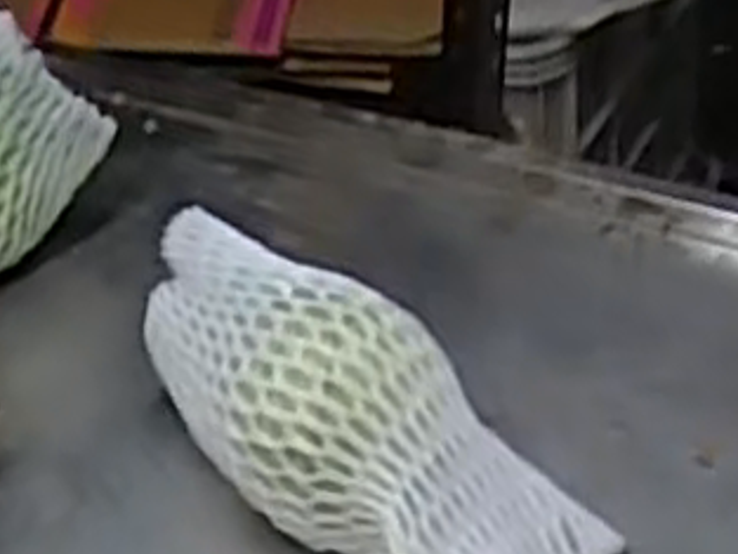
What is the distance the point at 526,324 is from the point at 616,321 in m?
0.047

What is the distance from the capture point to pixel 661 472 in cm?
70.7

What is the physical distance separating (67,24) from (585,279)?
61.3 centimetres

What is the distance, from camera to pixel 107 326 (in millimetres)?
894

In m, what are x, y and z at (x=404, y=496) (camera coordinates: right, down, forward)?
(0.014, 0.086, 0.630)

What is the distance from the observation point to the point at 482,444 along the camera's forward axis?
2.139 ft

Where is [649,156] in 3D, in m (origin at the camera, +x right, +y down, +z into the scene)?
(0.276, -0.118, 1.564)

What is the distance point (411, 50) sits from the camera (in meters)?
1.217

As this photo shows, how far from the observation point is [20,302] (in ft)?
2.764

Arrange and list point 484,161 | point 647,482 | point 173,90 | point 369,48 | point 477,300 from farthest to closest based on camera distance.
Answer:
point 369,48
point 173,90
point 484,161
point 477,300
point 647,482

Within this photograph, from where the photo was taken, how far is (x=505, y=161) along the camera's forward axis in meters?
0.893

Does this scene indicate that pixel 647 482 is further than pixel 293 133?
No

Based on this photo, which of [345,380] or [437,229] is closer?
[345,380]

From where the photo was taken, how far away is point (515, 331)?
78.7cm

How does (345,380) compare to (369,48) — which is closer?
(345,380)

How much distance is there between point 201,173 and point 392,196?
0.116 m

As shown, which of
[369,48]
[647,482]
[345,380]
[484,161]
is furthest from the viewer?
[369,48]

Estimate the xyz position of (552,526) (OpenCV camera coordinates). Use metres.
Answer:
(0.075, 0.102, 0.653)

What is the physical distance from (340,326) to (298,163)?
0.306m

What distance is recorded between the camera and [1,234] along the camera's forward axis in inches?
32.46

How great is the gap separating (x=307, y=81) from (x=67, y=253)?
0.422 metres

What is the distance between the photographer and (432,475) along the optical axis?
2.082ft

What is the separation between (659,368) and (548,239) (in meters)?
0.115
